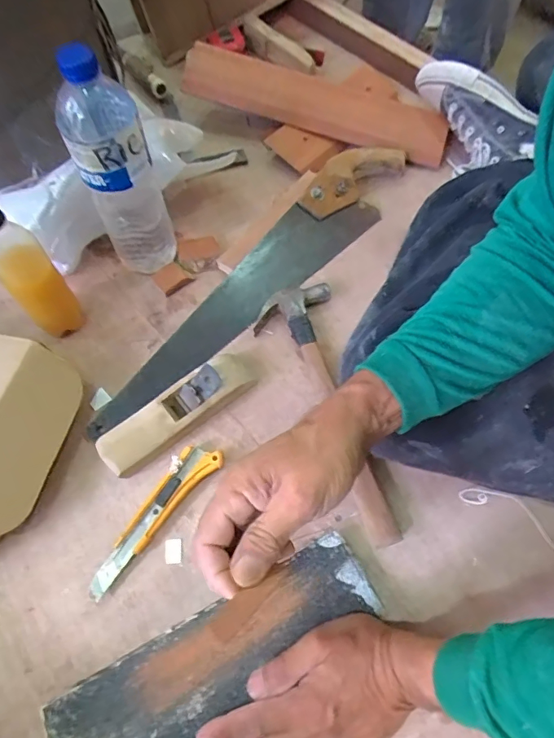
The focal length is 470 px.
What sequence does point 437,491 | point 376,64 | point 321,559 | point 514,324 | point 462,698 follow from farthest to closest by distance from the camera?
point 376,64 > point 437,491 > point 321,559 > point 514,324 > point 462,698

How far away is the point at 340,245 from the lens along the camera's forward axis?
0.632 metres

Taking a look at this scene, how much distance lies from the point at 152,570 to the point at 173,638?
2.61 inches

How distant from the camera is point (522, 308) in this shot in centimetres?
36.3

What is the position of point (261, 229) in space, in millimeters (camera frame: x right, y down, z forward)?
(-20, -189, 629)

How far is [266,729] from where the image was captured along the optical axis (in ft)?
1.214

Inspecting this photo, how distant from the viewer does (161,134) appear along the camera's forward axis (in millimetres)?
599

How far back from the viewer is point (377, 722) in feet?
1.229

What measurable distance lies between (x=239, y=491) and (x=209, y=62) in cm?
65.3

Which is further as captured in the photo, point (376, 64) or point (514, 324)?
point (376, 64)

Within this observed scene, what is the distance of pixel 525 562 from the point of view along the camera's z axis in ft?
1.503

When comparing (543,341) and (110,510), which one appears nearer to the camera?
(543,341)

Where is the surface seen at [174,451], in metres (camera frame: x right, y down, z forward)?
(-0.111, 0.089, 0.504)

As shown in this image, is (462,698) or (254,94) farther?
(254,94)

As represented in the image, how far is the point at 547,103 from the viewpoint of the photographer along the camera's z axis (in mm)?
314

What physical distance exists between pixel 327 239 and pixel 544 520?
0.413 m

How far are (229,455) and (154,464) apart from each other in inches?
3.17

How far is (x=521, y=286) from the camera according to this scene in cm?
36.4

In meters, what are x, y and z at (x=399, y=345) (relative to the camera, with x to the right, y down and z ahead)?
(0.095, -0.018, 0.362)

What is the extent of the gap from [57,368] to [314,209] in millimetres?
379

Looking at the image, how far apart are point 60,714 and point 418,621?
1.049 ft

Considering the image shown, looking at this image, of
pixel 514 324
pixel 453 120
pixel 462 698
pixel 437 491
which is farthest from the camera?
pixel 453 120

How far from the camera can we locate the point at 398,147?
680mm
